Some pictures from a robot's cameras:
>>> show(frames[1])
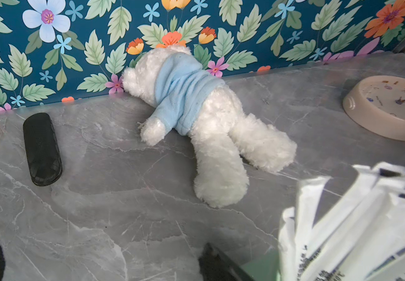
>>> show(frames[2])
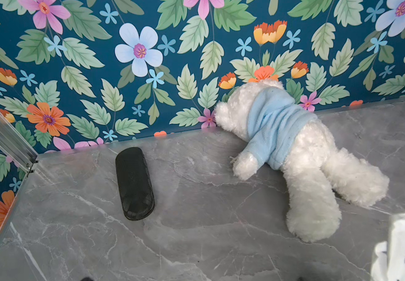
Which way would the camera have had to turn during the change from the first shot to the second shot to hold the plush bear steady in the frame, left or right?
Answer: Right
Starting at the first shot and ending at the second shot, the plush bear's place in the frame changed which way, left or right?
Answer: Right
